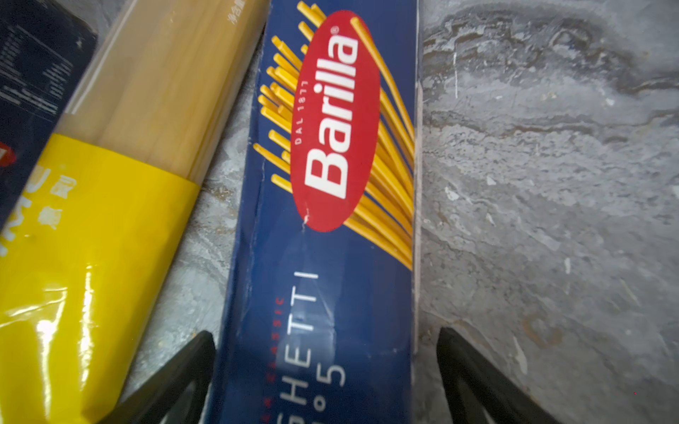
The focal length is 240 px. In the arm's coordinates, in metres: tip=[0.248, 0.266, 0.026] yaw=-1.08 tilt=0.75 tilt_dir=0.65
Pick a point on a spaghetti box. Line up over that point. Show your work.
Spaghetti box: pixel (314, 357)
Spot straight below the gripper: (320, 343)
Offset right in the image ~ 0.002 m
Offset up in the image ~ 0.002 m
Image right, in the arm's axes = (cos(yaw), sin(yaw)) = (cos(-1.08), sin(-1.08)) = (0.471, -0.882)
Image up, in the arm's axes = (-sin(yaw), cos(yaw)) = (0.882, 0.471)
Move = offset right * image right + offset up * image up = 0.002 * (0.471, -0.882) + 0.002 * (0.882, 0.471) = (0.003, -0.001) m
Goal = tip + move = (0.248, 0.266) + (0.003, -0.001) = (0.251, 0.265) m
Length of the move = sqrt(0.003**2 + (-0.001)**2) = 0.003 m
Lined up before moving (within 0.02 m)? 0.003 < 0.02, so yes
